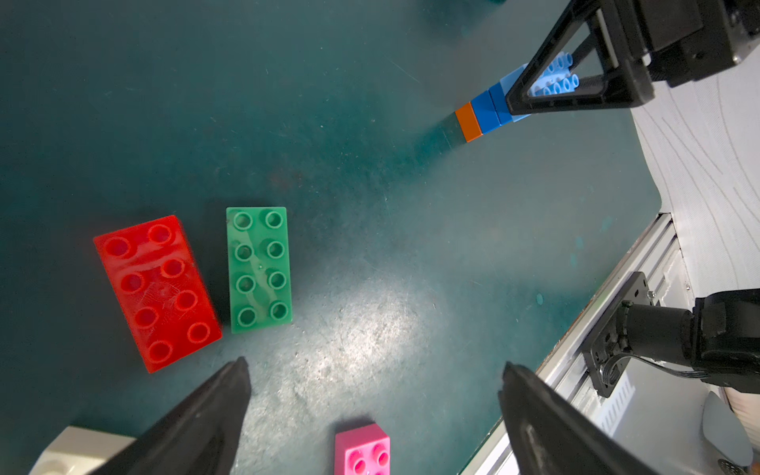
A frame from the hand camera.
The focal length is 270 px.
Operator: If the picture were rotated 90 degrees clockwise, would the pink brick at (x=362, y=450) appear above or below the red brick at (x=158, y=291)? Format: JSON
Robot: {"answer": "below"}
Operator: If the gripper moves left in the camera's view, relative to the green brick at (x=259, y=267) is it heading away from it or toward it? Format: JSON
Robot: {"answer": "toward it"}
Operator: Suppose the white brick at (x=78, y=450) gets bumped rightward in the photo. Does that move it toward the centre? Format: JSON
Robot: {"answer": "yes"}
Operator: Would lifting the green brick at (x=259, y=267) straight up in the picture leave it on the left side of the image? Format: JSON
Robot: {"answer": "yes"}
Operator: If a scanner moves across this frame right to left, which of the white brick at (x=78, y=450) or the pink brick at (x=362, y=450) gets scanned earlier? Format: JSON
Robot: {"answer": "the pink brick"}
